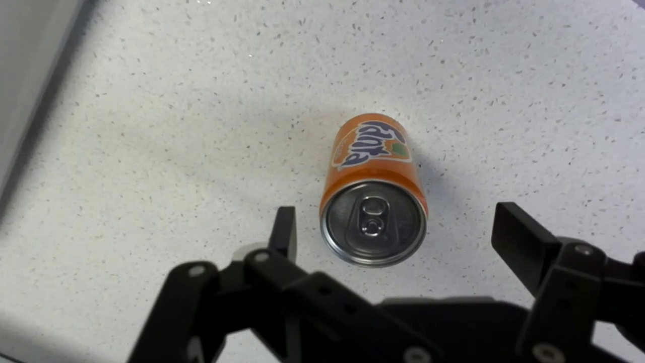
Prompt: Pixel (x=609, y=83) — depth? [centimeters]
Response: 24

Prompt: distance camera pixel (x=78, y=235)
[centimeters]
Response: 35

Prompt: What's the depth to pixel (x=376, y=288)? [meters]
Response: 0.34

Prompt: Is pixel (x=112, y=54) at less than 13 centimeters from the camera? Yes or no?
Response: no

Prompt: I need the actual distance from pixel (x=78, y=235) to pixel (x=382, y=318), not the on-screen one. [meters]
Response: 0.37

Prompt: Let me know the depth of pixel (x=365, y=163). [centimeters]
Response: 19

